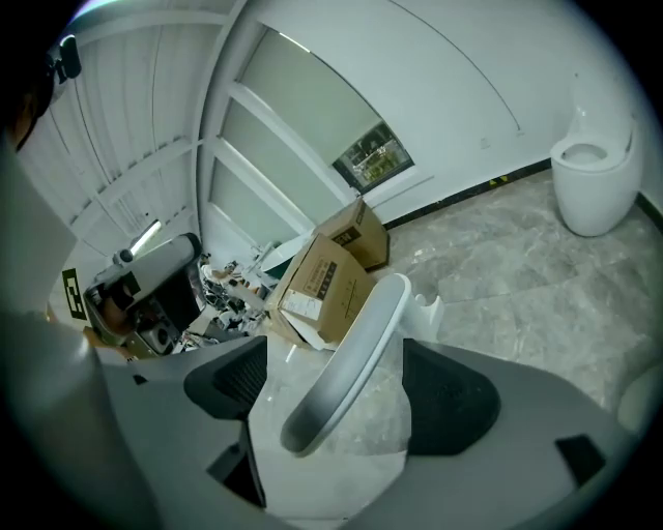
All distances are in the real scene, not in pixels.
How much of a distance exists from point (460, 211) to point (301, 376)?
1.886 m

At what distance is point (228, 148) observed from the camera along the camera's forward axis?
1.651 m

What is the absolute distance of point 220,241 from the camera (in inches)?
143.81

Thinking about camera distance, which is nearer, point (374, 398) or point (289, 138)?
point (374, 398)

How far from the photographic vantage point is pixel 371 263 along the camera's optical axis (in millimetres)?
1302

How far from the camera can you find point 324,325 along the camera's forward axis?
0.717 meters

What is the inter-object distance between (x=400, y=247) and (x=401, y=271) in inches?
11.34

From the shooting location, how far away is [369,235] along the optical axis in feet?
3.958

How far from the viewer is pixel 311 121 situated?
1.192m

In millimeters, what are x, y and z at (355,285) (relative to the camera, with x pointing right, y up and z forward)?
(146, -130, 976)

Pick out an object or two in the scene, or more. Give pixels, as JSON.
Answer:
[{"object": "dustpan handle", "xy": [356, 341]}]

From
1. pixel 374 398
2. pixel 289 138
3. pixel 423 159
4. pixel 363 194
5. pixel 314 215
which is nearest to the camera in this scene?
pixel 374 398

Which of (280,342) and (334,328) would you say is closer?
(334,328)

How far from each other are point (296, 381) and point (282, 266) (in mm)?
1347

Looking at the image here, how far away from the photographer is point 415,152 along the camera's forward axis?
102.0cm

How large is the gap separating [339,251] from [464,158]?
1.238 metres

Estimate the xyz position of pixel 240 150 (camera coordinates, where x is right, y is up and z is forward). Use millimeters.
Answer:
(-1252, 1557, 1677)

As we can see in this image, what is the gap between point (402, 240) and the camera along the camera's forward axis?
136.9 cm
